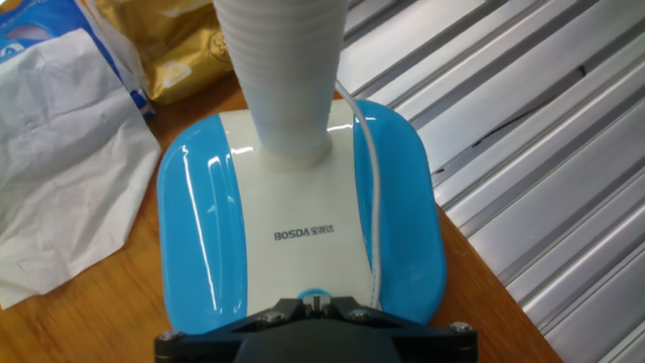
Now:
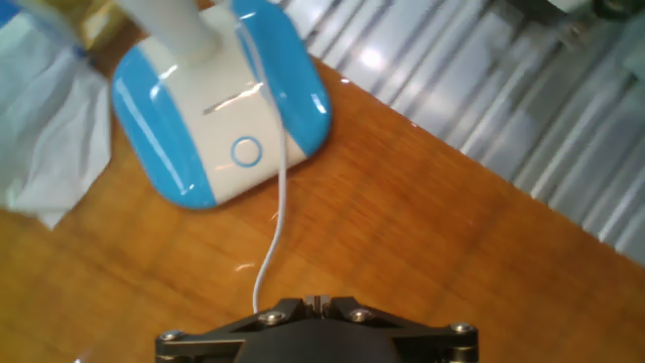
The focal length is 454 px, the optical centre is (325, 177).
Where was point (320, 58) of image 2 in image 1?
[444, 210]
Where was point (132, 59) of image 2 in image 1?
[205, 130]
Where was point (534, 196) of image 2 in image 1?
out of view
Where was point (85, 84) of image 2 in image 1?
[131, 139]
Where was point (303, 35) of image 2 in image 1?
[431, 170]
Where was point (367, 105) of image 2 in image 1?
[486, 290]
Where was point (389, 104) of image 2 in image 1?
[515, 298]
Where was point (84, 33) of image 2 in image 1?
[154, 78]
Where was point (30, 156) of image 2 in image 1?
[19, 208]
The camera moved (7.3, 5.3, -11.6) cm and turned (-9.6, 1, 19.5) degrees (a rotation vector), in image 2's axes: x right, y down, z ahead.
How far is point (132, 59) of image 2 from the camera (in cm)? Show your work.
Match in image 1: (205, 130)
Lens distortion: small
With the camera's turn undone = (205, 130) rotated by (9.6, -1, -19.5) degrees = (171, 98)
Shift in x = 171 − 132 = 39 px
Pixels from centre = 171 − 325 = -154 px
Depth = (focal length × move right − pixels from centre × move ahead) / shift = (454 × 7.3 − (-154) × (-11.6)) / 39 = (3314.2 − 1786.4) / 39 = 1527.8 / 39 = 39.2 cm
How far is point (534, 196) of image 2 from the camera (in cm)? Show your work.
Match in image 1: out of view, so can't triangulate
Estimated depth ≈ 43.4 cm
